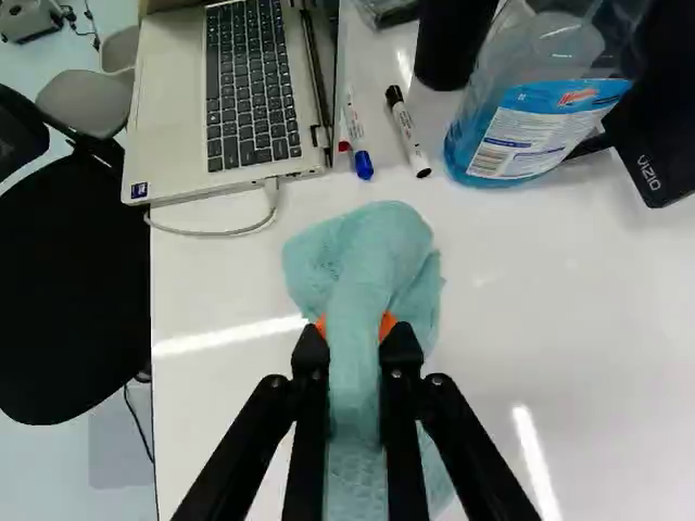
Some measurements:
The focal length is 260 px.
Of the spot at (198, 268) and the spot at (218, 42), the one farther from the camera is the spot at (218, 42).
The extra depth of the spot at (65, 191) over the spot at (340, 176) is 26.1 cm.
Of the spot at (544, 297) and the spot at (302, 408), the one with the larger depth is the spot at (544, 297).
